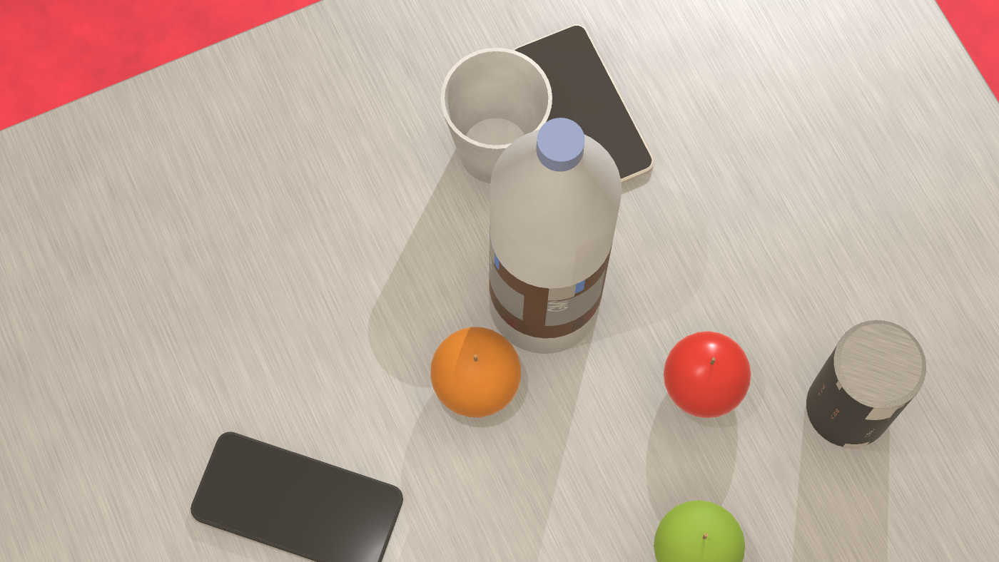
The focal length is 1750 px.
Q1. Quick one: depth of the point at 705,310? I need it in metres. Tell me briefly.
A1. It's roughly 1.38 m from the lens.

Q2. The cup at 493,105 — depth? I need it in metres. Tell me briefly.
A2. That's 1.42 m.

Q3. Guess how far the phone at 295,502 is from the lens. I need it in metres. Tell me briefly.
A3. I'd estimate 1.32 m.

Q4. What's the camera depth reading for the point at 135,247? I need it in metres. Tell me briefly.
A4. Approximately 1.40 m.

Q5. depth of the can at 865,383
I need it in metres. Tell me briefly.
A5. That's 1.24 m.

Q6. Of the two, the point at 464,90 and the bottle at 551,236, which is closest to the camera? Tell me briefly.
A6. The bottle at 551,236, by the look of it.

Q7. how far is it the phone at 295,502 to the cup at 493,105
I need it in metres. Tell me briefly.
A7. Approximately 0.36 m.

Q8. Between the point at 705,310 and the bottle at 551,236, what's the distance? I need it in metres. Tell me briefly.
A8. ~0.28 m

